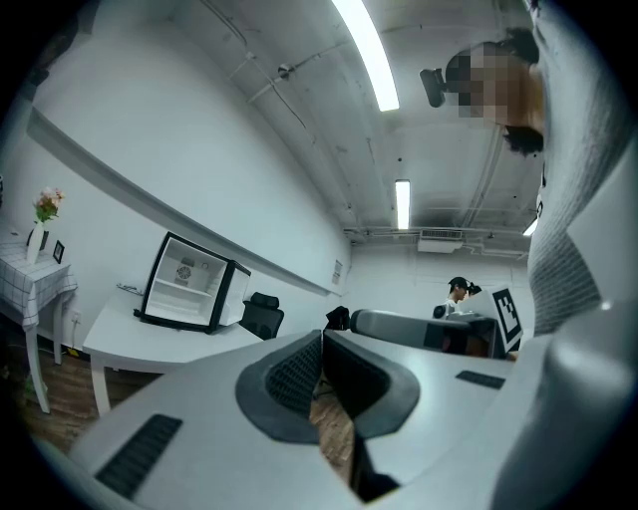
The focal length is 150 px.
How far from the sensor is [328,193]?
285.9 cm

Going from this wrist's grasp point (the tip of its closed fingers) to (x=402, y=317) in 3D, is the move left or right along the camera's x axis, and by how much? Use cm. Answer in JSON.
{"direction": "right", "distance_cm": 6.0}

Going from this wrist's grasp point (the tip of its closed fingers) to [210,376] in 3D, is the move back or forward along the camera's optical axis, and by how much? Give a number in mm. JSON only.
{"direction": "back", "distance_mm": 62}

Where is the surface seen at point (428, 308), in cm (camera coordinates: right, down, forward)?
(271.2, 129.0, 317.1)

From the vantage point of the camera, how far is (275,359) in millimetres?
70

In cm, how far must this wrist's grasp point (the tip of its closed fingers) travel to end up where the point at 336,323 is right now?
231.7

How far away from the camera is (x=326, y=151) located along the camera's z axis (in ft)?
6.651

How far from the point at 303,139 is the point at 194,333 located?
8.158 feet

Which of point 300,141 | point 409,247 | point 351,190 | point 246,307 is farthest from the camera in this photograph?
point 409,247

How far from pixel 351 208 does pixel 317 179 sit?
901mm

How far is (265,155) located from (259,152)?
0.326 feet

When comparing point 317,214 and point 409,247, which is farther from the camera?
point 409,247

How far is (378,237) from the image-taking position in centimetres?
407.9

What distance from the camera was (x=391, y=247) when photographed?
4.124m

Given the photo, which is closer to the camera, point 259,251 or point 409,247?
point 259,251

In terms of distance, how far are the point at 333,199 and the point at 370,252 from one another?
6.922 ft

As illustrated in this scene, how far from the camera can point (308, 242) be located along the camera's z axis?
8.566 ft

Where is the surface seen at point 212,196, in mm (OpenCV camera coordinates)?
(-1008, -570, 1206)

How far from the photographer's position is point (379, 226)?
3.633m

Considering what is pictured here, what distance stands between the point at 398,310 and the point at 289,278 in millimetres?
2895

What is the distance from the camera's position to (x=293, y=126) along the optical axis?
1.649 meters

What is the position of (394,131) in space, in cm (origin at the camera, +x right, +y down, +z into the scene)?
(105.9, -176.1, 163.6)

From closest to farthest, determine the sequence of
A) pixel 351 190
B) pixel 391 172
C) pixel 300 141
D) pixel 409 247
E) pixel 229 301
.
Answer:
pixel 229 301 < pixel 300 141 < pixel 391 172 < pixel 351 190 < pixel 409 247

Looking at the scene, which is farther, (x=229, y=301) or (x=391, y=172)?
(x=391, y=172)

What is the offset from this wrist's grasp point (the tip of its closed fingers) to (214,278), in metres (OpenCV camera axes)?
(-0.708, 0.094, 0.783)

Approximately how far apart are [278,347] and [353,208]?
3.270m

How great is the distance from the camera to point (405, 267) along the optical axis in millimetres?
3768
